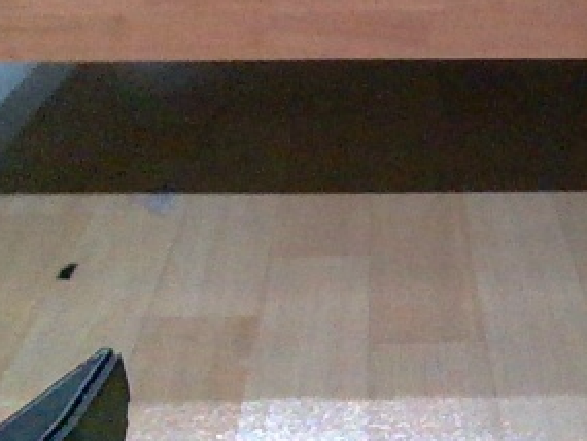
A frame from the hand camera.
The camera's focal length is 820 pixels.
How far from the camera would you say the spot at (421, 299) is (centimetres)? 99.6
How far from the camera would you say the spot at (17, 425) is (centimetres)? 9.0
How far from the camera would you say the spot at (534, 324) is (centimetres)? 94.2
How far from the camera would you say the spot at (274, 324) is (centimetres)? 98.5
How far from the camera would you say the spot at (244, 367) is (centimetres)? 92.7
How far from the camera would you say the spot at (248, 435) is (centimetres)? 84.2
